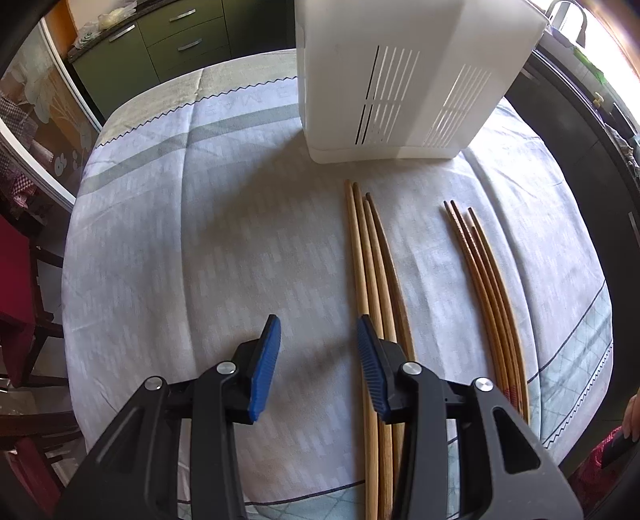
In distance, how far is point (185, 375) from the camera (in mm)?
119

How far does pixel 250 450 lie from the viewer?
0.352ft

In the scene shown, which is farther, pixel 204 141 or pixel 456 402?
pixel 204 141

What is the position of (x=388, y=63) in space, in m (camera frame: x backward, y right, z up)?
(-0.088, 0.035, 0.098)

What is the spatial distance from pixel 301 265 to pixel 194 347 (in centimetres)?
8.1

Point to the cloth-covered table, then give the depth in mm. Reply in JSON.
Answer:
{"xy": [200, 240], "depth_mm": 146}

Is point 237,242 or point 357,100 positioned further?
point 237,242

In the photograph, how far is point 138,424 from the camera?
0.160ft

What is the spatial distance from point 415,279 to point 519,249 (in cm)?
10.9

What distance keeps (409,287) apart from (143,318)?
0.171 meters

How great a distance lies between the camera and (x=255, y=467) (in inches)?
4.08

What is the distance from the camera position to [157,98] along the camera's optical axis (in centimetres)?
20.1

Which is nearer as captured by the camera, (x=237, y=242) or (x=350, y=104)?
(x=350, y=104)

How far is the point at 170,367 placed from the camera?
0.120 metres

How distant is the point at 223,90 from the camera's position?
0.654 feet

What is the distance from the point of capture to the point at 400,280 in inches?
5.61

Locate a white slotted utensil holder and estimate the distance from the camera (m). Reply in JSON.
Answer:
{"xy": [400, 80], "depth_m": 0.099}

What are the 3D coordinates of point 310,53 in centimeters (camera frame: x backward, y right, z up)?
(-8.3, -0.3, 9.6)

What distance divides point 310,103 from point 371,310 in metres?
0.120
